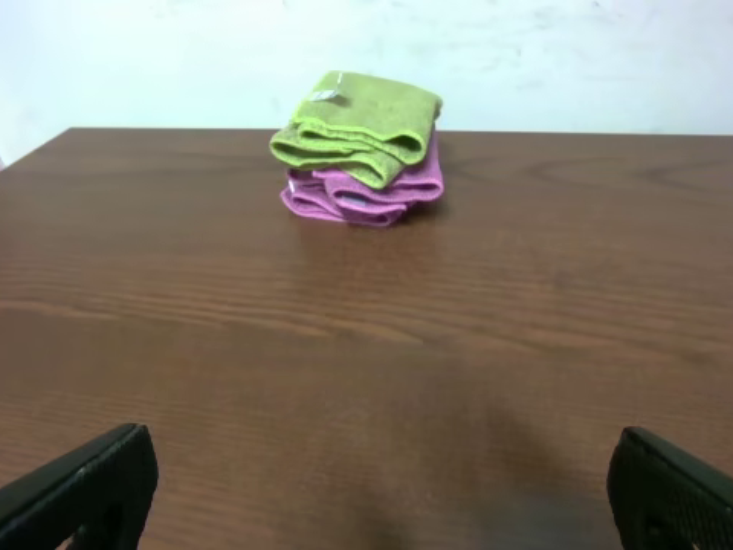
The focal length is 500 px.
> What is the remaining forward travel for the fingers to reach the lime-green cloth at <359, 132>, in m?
Approximately 0.327 m
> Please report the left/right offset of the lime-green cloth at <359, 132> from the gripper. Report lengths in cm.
Left 1.5 cm
